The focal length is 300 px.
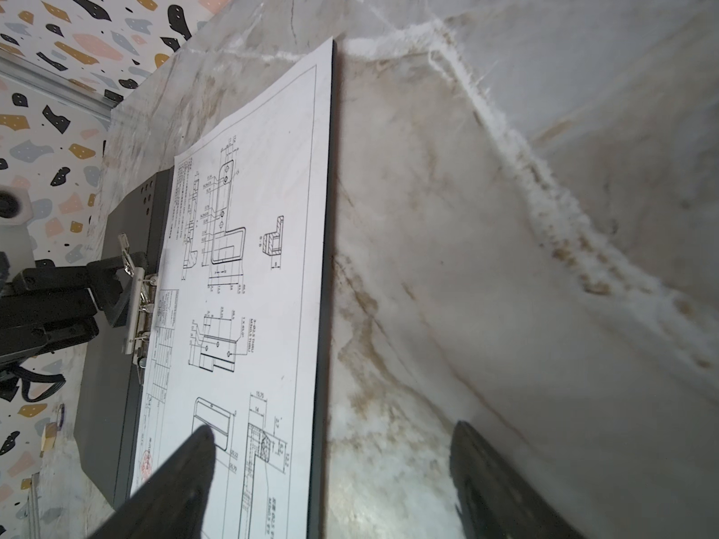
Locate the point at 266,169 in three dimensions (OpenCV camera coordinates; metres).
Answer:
(-0.059, -0.059, 0.183)

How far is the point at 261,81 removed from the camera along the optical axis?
0.679 ft

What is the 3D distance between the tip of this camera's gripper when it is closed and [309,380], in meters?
0.046

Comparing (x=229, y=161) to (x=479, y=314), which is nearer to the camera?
(x=479, y=314)

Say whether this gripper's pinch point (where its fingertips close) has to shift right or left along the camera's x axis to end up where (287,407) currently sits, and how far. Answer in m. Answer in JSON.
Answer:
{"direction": "left", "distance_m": 0.026}

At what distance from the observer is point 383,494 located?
0.367ft

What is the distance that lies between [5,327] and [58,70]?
1.771 ft

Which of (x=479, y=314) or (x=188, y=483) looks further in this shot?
(x=479, y=314)

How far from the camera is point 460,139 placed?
4.45 inches

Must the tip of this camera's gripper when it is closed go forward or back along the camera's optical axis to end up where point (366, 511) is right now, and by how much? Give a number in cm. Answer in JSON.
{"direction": "forward", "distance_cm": 2.1}

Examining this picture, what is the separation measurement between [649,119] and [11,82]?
846 mm

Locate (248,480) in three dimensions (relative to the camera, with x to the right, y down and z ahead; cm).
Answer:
(-5.9, 10.4, 15.5)

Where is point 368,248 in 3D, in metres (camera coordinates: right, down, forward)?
(0.003, -0.009, 0.132)

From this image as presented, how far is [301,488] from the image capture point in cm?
13.2

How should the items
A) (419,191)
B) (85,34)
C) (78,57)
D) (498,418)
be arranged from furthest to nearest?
(78,57) > (85,34) > (419,191) > (498,418)

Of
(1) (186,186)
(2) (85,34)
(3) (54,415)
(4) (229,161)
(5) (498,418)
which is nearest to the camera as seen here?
(5) (498,418)

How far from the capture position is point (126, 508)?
6.0 cm

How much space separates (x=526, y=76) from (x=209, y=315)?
0.686 ft

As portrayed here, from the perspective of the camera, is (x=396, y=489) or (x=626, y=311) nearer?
(x=626, y=311)

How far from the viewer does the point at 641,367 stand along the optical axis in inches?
3.08

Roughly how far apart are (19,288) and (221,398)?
0.212 meters

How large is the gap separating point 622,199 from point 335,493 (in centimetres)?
13.5

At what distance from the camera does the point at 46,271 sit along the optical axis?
24.3 centimetres

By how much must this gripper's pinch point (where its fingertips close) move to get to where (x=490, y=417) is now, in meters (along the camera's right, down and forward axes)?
(0.048, -0.008, 0.001)

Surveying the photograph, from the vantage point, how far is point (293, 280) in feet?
0.508

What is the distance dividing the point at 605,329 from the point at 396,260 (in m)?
0.065

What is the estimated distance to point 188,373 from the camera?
0.210 meters
